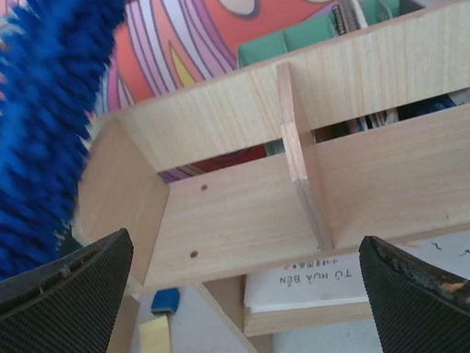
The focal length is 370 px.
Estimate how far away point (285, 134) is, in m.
0.264
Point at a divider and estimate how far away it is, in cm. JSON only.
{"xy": [302, 160], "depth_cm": 25.7}
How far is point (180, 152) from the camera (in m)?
0.408
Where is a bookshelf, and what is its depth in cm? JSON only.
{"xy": [463, 167], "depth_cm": 32.1}
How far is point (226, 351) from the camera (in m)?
0.549
